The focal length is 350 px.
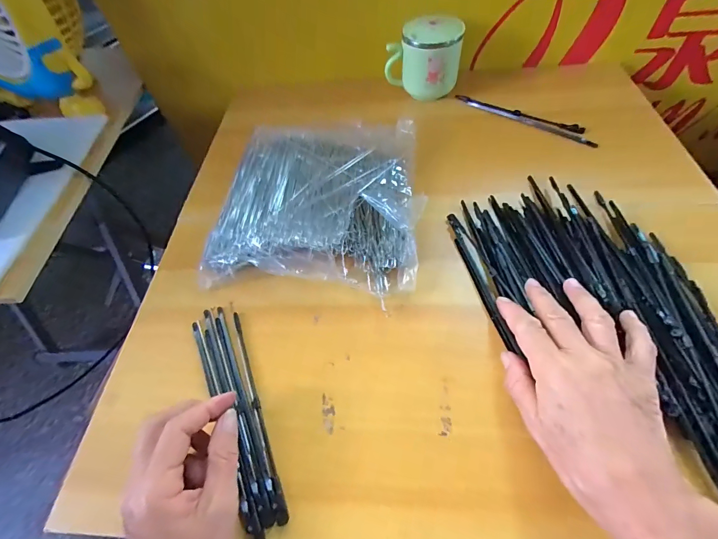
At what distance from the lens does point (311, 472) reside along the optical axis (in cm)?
25.8

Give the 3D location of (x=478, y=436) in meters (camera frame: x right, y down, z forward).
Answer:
(0.088, 0.123, 0.259)

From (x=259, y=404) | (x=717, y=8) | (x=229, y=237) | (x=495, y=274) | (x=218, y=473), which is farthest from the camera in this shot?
(x=717, y=8)

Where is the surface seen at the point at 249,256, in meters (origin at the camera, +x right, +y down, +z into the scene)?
(-0.106, -0.013, 0.340)

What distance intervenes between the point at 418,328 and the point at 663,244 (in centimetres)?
24.8

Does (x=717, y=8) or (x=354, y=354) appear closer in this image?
(x=354, y=354)

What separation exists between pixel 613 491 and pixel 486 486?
0.252 feet

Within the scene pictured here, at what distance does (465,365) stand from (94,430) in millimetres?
312

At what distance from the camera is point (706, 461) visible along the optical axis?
0.232 m

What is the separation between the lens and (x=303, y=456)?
0.869 feet

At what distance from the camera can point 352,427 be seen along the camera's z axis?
27.6cm

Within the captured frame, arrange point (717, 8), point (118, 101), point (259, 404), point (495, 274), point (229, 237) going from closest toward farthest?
point (259, 404), point (495, 274), point (229, 237), point (717, 8), point (118, 101)

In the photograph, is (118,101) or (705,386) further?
(118,101)

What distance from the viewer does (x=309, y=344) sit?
1.030 ft

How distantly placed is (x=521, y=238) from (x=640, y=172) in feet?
0.552

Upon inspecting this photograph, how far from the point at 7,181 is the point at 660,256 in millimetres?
751

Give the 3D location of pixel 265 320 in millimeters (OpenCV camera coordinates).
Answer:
(-88, 48, 332)

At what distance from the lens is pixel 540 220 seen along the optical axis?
1.151ft

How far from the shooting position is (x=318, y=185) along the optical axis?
1.282 ft

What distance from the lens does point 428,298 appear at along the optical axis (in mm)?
331

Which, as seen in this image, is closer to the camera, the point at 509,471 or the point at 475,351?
the point at 509,471

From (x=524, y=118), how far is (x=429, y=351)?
1.131 ft

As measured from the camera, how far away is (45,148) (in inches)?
19.09
